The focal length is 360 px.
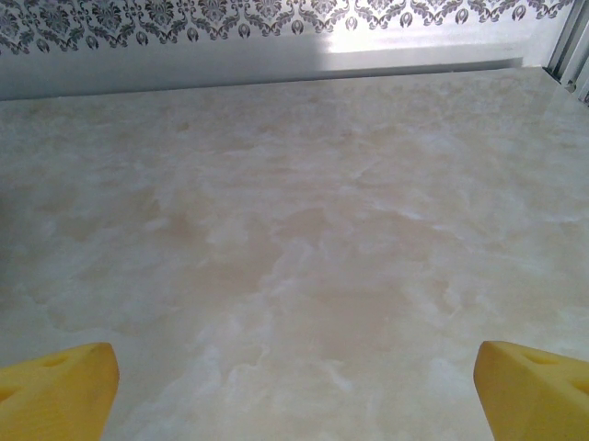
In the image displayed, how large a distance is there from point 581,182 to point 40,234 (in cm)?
38.6

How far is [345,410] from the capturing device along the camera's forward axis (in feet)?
0.528

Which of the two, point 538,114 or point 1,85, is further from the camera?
point 1,85

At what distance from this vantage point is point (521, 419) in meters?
0.077

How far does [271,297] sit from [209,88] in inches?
11.27

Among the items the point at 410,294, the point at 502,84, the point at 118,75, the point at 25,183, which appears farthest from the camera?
the point at 118,75

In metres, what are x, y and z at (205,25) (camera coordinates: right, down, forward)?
(-0.099, -0.223, 0.401)

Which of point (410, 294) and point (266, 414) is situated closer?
point (266, 414)

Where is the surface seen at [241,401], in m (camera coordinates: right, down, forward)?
(-0.025, 0.082, 0.167)

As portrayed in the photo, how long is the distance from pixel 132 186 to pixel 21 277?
97mm

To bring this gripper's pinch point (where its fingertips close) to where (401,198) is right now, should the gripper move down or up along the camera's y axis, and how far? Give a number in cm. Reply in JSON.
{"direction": "up", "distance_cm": 5.3}

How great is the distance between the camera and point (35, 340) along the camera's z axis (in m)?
0.196

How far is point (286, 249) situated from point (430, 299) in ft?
0.293

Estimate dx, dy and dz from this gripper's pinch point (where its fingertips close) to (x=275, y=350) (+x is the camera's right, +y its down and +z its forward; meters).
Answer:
(-0.010, 0.029, 0.090)

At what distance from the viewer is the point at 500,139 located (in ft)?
0.975

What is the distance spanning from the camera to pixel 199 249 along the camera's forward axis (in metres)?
0.235

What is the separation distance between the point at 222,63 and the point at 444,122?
0.264m

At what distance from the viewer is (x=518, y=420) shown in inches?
3.06

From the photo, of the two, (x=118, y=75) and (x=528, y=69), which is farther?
(x=118, y=75)

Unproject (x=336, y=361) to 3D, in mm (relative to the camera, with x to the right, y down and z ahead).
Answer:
(20, 67, 177)

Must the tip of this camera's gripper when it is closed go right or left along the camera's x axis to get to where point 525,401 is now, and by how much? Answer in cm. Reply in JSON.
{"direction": "right", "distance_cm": 4.8}

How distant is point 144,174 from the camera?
0.297 meters

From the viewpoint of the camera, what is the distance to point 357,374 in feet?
0.565

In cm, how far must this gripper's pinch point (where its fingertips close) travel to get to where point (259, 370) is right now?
9.3

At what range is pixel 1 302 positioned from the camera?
0.708ft

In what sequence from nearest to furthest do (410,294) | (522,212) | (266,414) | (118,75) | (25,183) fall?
(266,414)
(410,294)
(522,212)
(25,183)
(118,75)

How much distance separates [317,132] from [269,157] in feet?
0.178
